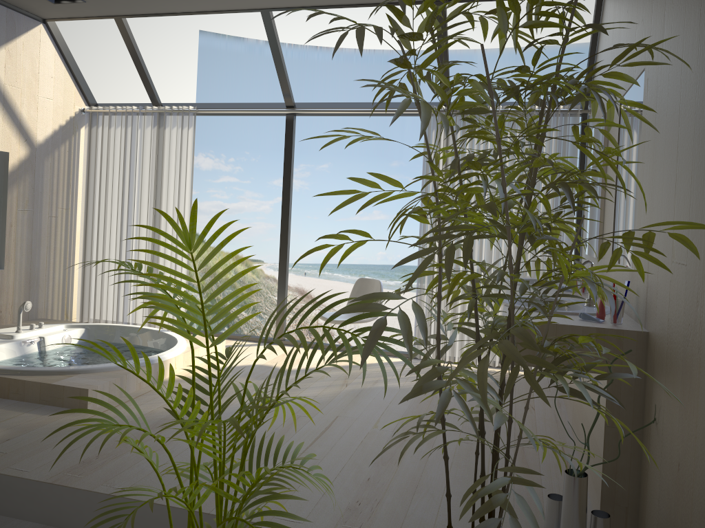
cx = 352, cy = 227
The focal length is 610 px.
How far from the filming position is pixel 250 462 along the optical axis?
157 cm

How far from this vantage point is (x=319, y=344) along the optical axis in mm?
1305

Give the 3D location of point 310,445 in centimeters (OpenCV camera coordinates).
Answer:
(-21, 109, 305)

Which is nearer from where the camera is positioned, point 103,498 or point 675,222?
point 675,222

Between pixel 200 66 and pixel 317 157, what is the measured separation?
11.7 ft

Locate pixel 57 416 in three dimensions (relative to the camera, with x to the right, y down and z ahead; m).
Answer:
(-1.59, 1.02, 3.29)

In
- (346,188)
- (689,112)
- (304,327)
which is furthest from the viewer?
(346,188)

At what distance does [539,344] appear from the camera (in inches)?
52.4

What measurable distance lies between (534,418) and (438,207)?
287 centimetres

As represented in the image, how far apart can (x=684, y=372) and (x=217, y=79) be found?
14.3 m

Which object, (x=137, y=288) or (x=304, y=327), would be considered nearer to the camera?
(x=304, y=327)

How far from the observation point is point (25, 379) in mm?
3517

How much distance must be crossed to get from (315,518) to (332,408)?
4.48ft

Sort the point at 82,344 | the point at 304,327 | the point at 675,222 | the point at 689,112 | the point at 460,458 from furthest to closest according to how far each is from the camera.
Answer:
1. the point at 82,344
2. the point at 460,458
3. the point at 689,112
4. the point at 304,327
5. the point at 675,222

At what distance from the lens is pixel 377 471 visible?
2760 mm

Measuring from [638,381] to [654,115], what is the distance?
3.33ft

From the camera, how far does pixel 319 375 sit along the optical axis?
4408 millimetres

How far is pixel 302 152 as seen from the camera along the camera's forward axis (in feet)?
50.9

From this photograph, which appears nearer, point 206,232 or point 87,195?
point 206,232

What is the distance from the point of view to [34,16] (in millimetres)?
5197

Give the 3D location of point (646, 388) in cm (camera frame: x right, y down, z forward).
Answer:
(108, 59, 224)

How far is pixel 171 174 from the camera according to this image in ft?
18.3

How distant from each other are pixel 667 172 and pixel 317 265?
44.9 ft
